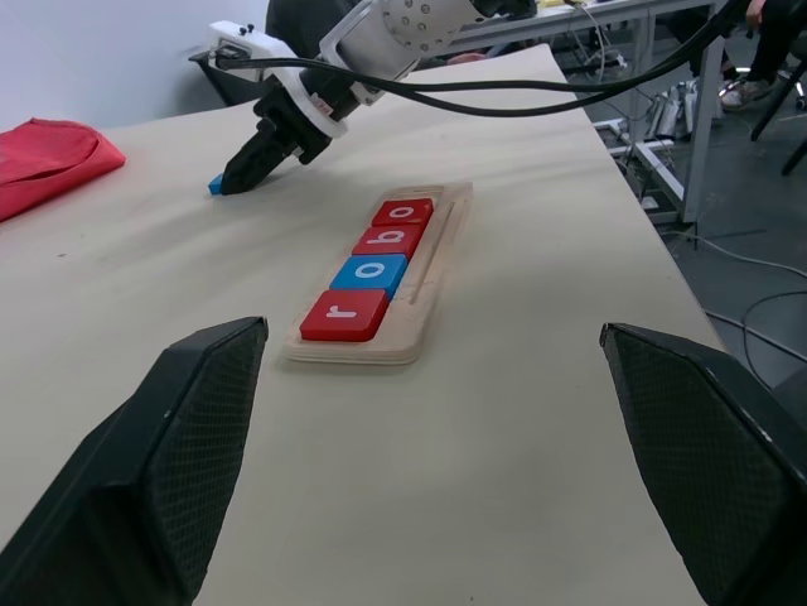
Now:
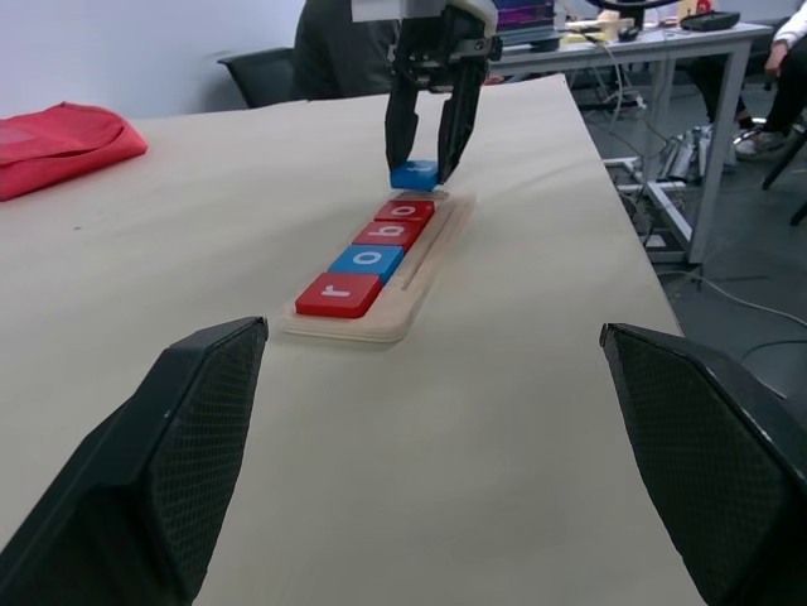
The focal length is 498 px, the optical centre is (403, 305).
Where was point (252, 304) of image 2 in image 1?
hidden
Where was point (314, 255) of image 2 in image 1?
[312, 268]
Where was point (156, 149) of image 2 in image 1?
[134, 161]
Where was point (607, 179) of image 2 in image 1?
[607, 159]
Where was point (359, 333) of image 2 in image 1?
[370, 357]
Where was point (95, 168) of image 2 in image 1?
[73, 187]
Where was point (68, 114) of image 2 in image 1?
[39, 131]
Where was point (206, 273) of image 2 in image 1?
[201, 297]
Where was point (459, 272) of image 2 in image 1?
[466, 277]
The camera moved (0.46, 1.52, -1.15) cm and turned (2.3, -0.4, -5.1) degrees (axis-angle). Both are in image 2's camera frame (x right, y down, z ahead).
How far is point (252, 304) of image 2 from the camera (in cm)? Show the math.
Match in image 1: hidden, so can't triangulate
Estimated depth ≈ 24.2 cm
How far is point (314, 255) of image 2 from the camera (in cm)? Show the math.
Match in image 1: (312, 268)
Lens distortion: small
With the camera's turn undone = (312, 268) rotated by (-2.3, 0.4, 5.1) degrees = (319, 280)
Disparity in y = 280 - 255 = 25 px
Pixels from centre = 280 - 305 = -25 px
Depth = (focal length × move down - pixels from centre × move ahead) / disparity = (498 × 1.52 - (-25) × (-1.15)) / 25 = (756.96 - 28.75) / 25 = 728.21 / 25 = 29.1 cm
